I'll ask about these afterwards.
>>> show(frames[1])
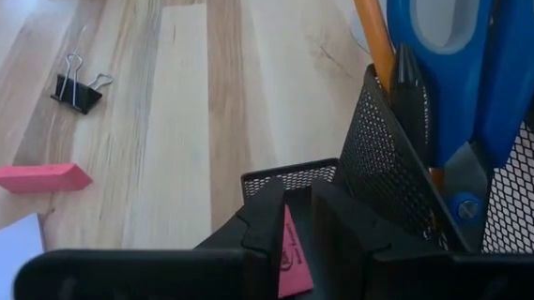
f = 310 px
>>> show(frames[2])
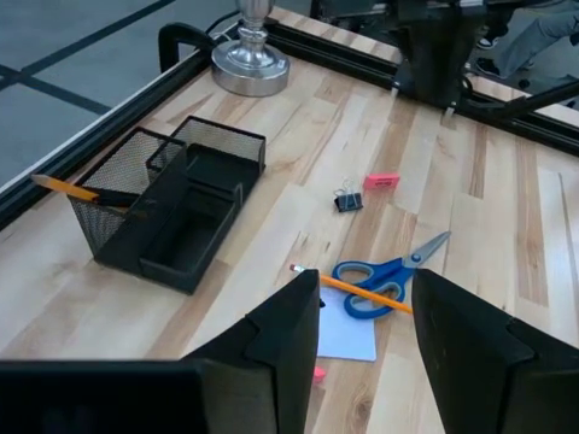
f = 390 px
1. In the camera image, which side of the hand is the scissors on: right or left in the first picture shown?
Right
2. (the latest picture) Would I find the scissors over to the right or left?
Right
